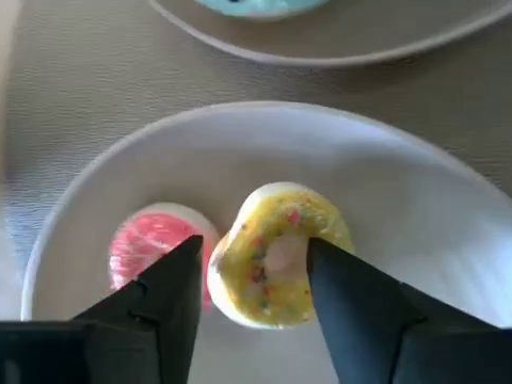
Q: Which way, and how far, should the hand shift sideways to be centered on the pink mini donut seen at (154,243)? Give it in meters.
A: Left by 0.038 m
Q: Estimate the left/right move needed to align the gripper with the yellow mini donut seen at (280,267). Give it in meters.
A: Right by 0.005 m
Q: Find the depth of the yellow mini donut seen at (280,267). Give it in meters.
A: 0.105 m
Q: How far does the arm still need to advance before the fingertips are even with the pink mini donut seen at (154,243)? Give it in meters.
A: 0.015 m
